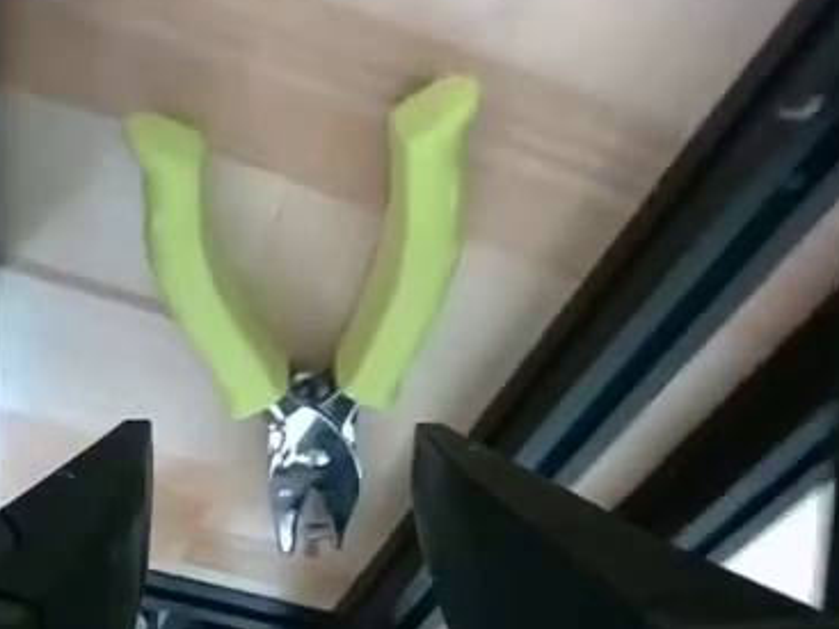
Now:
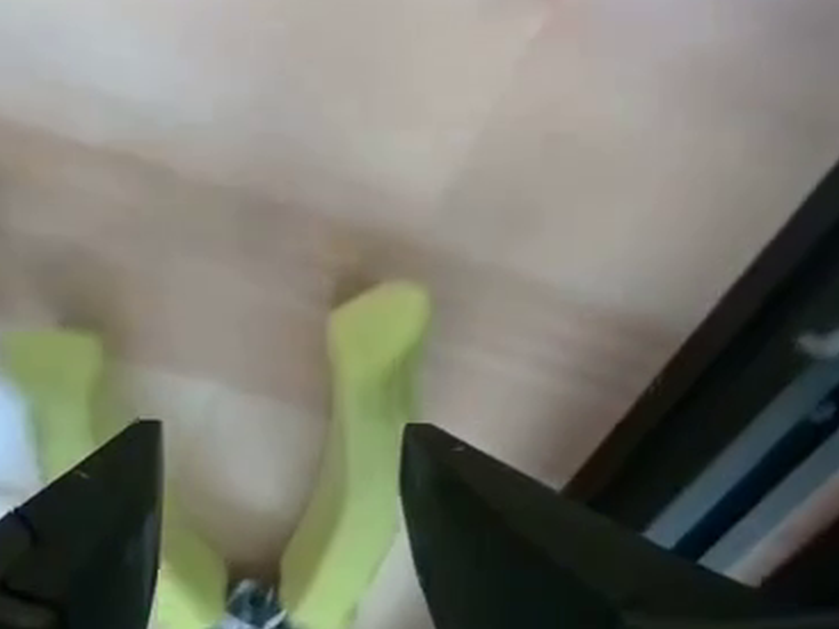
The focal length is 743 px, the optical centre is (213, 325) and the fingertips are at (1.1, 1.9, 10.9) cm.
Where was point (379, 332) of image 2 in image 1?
[438, 115]
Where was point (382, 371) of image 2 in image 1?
[443, 147]
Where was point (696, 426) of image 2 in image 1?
[691, 209]
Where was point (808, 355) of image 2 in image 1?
[785, 126]
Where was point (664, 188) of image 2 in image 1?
out of view
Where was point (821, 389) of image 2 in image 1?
[794, 159]
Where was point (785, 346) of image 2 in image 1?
[771, 117]
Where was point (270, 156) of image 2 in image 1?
out of view
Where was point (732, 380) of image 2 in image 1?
[723, 162]
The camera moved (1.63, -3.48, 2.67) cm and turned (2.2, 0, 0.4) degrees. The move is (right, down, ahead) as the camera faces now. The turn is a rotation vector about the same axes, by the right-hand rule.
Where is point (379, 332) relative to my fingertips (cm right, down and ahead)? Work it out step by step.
Same point in image 1: (438, 115)
Lens distortion: small
Corrected for the turn = (438, 115) rotated by (-2.2, 0, -0.4) degrees = (434, 144)
Shift in y = 144 - 332 = -188 px
Pixels from centre = 144 - 325 = -181 px
Depth = (focal length × move down - pixels from centre × move ahead) / shift = (743 × (-3.48) - (-181) × 2.67) / (-188) = (-2585.64 - (-483.27)) / (-188) = -2102.37 / (-188) = 11.2 cm
Right of the camera = (x - centre x) × depth / focal length = (379 - 213) × 11.2 / 743 = 2.5 cm
Down from the camera = (y - centre y) × depth / focal length = (332 - 325) × 11.2 / 743 = 0.1 cm
From the fingertips = (right, down, depth) - fingertips = (2.5, 0.1, 11.2) - (1.1, 1.9, 10.9) = (1.4, -1.8, 0.3) cm
If I closed now, would that point be between the fingertips? maybe
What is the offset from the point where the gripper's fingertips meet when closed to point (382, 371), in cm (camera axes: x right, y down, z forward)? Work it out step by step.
Same point in image 1: (443, 147)
Lens distortion: small
Corrected for the turn = (443, 147) rotated by (-2.2, 0, -0.4) degrees = (440, 175)
Shift in y = 175 - 371 = -196 px
Pixels from centre = 175 - 325 = -150 px
Depth = (focal length × move down - pixels from centre × move ahead) / shift = (743 × (-3.48) - (-150) × 2.67) / (-196) = (-2585.64 - (-400.5)) / (-196) = -2185.14 / (-196) = 11.1 cm
Right of the camera = (x - centre x) × depth / focal length = (382 - 213) × 11.1 / 743 = 2.5 cm
Down from the camera = (y - centre y) × depth / focal length = (371 - 325) × 11.1 / 743 = 0.7 cm
From the fingertips = (right, down, depth) - fingertips = (2.5, 0.7, 11.1) - (1.1, 1.9, 10.9) = (1.4, -1.2, 0.2) cm
If I closed now, would that point be between the fingertips? maybe
